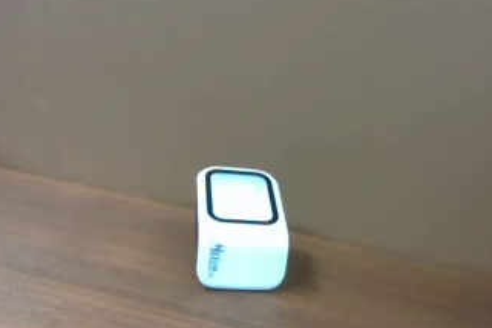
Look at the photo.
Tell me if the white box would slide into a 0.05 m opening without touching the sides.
no
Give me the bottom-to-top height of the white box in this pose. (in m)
I'd say 0.085 m.
